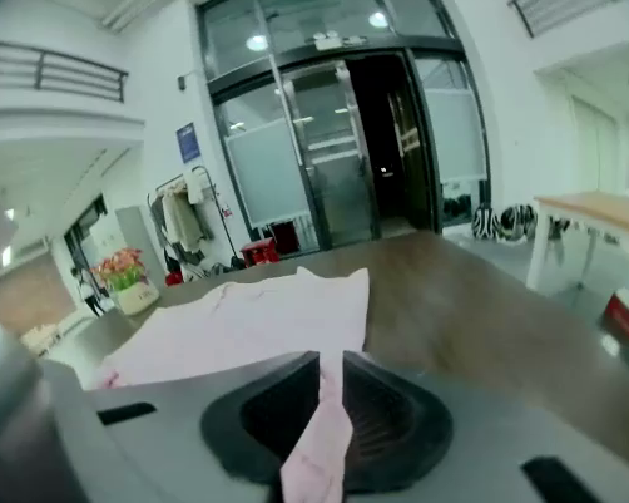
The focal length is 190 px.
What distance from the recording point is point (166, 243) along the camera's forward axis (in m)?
1.958

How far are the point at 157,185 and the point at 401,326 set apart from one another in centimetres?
317.3

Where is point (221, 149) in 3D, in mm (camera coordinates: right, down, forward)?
(-1207, -1307, 2180)

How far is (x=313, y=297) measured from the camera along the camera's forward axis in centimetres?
29.4

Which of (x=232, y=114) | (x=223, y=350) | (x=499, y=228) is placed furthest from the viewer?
(x=232, y=114)

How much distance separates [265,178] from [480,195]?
3141mm

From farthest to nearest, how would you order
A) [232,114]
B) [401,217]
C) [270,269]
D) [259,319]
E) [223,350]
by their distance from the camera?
[401,217] → [232,114] → [270,269] → [259,319] → [223,350]

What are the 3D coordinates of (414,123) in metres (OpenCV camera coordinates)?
(1.267, -1.690, 2.032)

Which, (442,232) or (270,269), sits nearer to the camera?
(270,269)

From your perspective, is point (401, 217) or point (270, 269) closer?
point (270, 269)

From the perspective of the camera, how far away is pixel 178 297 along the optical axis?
1.535ft

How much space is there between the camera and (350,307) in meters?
0.244

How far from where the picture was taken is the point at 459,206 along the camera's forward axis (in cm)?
233.2

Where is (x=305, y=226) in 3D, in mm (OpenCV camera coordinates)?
(-130, -347, 2601)

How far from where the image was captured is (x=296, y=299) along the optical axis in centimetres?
30.6

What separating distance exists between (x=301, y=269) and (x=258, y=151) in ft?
7.973

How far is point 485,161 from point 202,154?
3742mm

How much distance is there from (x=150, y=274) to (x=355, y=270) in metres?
3.238

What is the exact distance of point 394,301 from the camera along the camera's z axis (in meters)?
0.246

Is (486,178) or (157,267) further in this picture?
(157,267)

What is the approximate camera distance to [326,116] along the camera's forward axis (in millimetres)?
2037

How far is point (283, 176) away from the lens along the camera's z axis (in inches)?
93.05

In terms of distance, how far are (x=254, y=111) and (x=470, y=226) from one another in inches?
130.67
